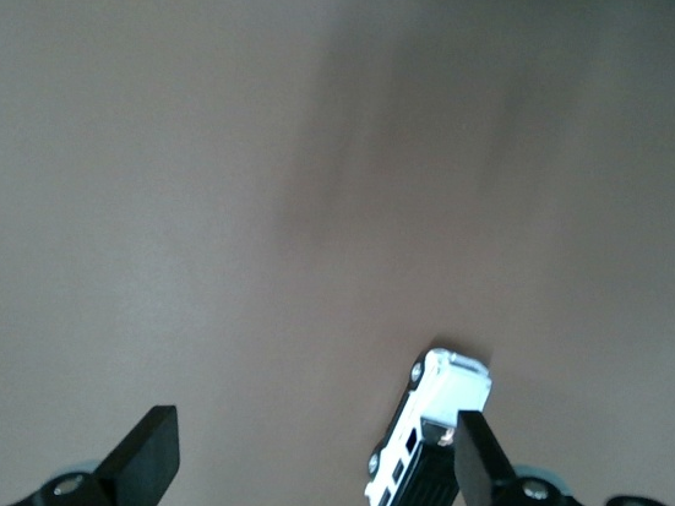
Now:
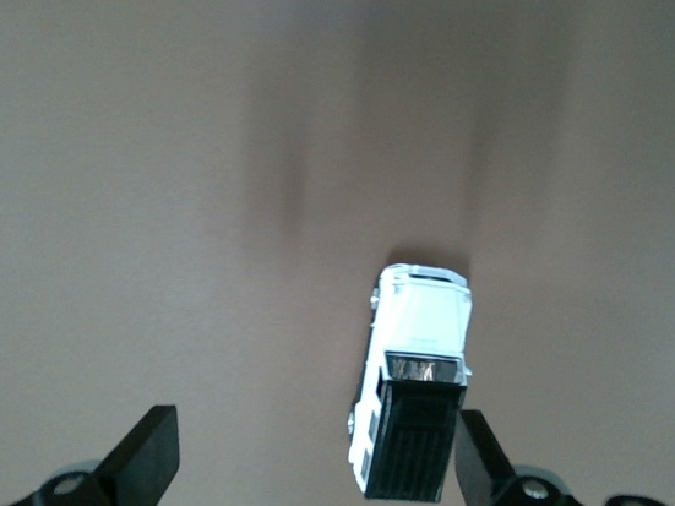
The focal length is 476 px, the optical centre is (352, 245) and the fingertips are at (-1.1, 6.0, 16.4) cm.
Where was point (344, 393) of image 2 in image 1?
[371, 438]
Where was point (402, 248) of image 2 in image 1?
[443, 337]
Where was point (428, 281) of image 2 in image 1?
[462, 370]
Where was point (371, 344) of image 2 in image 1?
[406, 406]
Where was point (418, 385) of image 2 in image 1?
[442, 449]
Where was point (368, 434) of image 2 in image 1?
[391, 476]
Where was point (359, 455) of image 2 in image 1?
[379, 491]
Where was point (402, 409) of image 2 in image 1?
[426, 464]
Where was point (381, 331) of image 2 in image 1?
[418, 399]
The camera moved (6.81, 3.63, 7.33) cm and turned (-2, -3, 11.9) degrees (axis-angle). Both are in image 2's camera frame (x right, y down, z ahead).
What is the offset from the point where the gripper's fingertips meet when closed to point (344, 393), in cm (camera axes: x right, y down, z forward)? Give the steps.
Same point in image 1: (371, 438)
Lens distortion: small
Without the rotation = (371, 438) rotated by (2, 3, -11.9) degrees = (433, 410)
Parallax in x = 433 - 344 = 89 px
Pixels from centre = 433 - 352 = 81 px
Depth = (focal length × move right - pixels from centre × move ahead) / parallax = (476 × 6.81 - 81 × 7.33) / 89 = (3241.56 - 593.73) / 89 = 2647.83 / 89 = 29.8 cm
Right of the camera = (x - centre x) × depth / focal length = (344 - 352) × 29.8 / 476 = -0.5 cm
Down from the camera = (y - centre y) × depth / focal length = (393 - 245) × 29.8 / 476 = 9.3 cm
From the fingertips = (right, down, depth) - fingertips = (-0.5, 9.3, 29.8) - (-1.1, 6.0, 16.4) = (0.6, 3.3, 13.4) cm
Is that point where the fingertips would close? no
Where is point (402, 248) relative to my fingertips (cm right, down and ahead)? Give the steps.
Same point in image 1: (443, 337)
Lens distortion: small
Without the rotation = (443, 337) rotated by (2, 3, -11.9) degrees = (484, 298)
Parallax in x = 484 - 402 = 82 px
Pixels from centre = 484 - 352 = 132 px
Depth = (focal length × move right - pixels from centre × move ahead) / parallax = (476 × 6.81 - 132 × 7.33) / 82 = (3241.56 - 967.56) / 82 = 2274 / 82 = 27.7 cm
Right of the camera = (x - centre x) × depth / focal length = (402 - 352) × 27.7 / 476 = 2.9 cm
Down from the camera = (y - centre y) × depth / focal length = (248 - 245) × 27.7 / 476 = 0.2 cm
From the fingertips = (right, down, depth) - fingertips = (2.9, 0.2, 27.7) - (-1.1, 6.0, 16.4) = (4.0, -5.8, 11.3) cm
Is that point where the fingertips would close? no
